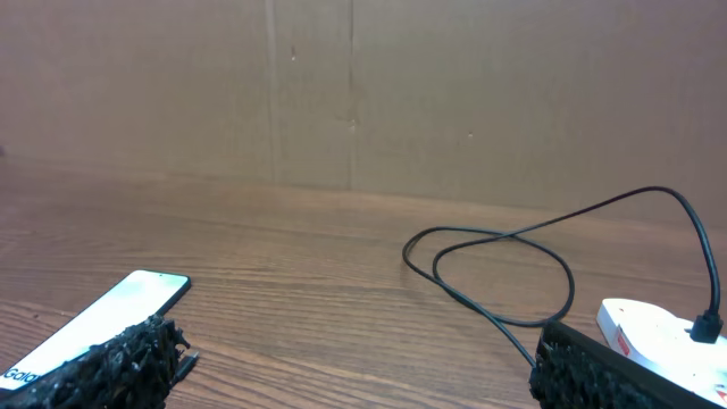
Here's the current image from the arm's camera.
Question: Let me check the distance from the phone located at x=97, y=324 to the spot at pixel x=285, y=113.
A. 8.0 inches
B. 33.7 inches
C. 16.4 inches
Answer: C.

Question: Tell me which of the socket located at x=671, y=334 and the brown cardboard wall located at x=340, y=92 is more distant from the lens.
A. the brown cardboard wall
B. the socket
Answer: A.

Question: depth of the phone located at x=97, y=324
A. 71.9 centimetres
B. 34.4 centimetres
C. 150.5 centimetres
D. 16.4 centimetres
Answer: B.

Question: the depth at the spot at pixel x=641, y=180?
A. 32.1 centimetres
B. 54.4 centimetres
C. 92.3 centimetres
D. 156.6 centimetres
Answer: B.

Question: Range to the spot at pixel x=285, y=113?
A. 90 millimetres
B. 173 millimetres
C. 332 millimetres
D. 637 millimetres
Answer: D.

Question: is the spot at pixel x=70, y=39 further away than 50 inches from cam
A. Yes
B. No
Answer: B.

